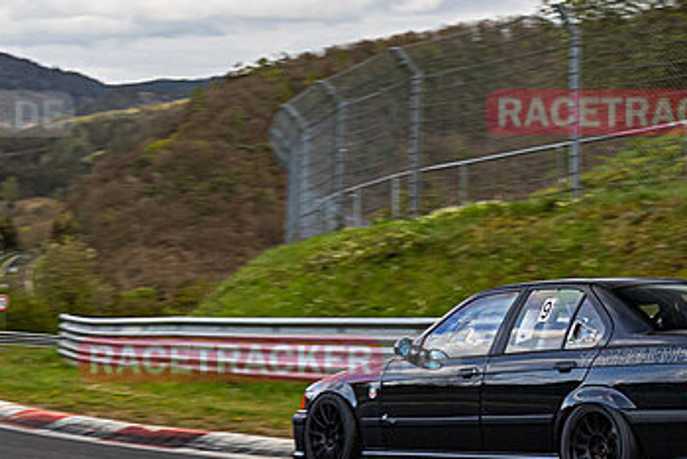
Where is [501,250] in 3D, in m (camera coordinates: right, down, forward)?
(2.03, 0.26, 20.42)

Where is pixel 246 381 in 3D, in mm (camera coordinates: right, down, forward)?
(-1241, 1936, 20146)

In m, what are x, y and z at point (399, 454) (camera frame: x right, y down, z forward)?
(0.38, 1.55, 11.02)

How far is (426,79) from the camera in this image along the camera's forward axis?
72.6 ft

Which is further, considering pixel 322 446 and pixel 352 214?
pixel 352 214

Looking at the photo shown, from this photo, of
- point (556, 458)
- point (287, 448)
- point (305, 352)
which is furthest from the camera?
point (305, 352)

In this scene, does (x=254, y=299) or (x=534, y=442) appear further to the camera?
(x=254, y=299)

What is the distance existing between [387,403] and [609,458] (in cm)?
209

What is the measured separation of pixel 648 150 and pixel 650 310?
10.9m

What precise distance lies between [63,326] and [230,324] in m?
8.80

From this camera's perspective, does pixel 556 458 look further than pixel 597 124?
No

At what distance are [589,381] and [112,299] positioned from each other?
64.6 metres

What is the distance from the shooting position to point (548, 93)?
19.9 m

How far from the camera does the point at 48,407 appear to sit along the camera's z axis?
17535 mm

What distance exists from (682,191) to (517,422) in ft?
32.4

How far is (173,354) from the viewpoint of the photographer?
2236 cm

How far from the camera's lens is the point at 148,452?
13.3 metres

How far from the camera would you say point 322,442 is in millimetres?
11544

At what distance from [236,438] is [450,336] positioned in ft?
11.9

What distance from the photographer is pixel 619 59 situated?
19.5 m

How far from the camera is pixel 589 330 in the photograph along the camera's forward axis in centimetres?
994

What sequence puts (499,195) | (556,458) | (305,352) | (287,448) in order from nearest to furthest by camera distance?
(556,458) → (287,448) → (305,352) → (499,195)

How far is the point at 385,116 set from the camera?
23.8 metres
